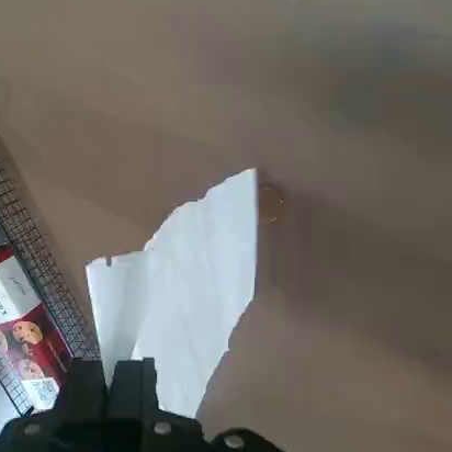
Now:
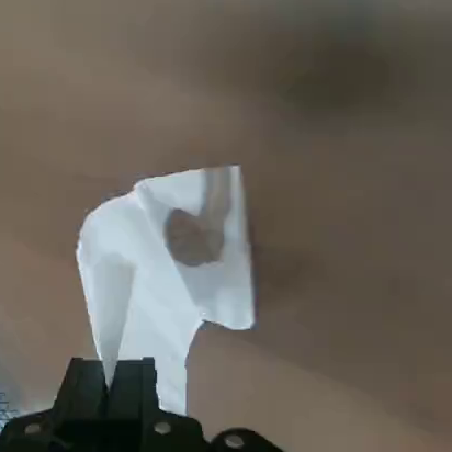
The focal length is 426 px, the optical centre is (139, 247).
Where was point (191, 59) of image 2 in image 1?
[273, 75]
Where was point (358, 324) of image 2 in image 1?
[384, 275]
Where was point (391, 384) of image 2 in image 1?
[408, 326]
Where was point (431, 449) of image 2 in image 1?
[439, 383]
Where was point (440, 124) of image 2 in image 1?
[447, 125]
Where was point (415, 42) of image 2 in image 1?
[430, 69]
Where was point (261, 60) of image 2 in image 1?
[323, 78]
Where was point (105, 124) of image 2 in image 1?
[206, 118]
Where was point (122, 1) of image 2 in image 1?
[229, 34]
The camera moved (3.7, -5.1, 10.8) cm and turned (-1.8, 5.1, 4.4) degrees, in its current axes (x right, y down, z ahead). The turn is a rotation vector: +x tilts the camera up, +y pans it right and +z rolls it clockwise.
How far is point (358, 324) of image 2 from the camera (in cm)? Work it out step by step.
Match in image 1: (384, 275)
Lens distortion: small
Without the rotation = (384, 275) rotated by (1.8, -5.1, -4.4) degrees = (337, 244)
Disparity in y = 244 - 324 = -80 px
Pixels from centre = 244 - 247 = -3 px
Depth = (focal length * move down - pixels from centre * move ahead) / disparity = (426 * (-5.1) - (-3) * 10.8) / (-80) = (-2172.6 - (-32.4)) / (-80) = -2140.2 / (-80) = 26.8 cm
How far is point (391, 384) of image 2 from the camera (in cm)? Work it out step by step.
Match in image 1: (408, 326)
Lens distortion: small
Without the rotation = (408, 326) rotated by (1.8, -5.1, -4.4) degrees = (361, 290)
Disparity in y = 290 - 384 = -94 px
Pixels from centre = 290 - 247 = 43 px
Depth = (focal length * move down - pixels from centre * move ahead) / disparity = (426 * (-5.1) - 43 * 10.8) / (-94) = (-2172.6 - 464.4) / (-94) = -2637 / (-94) = 28.1 cm
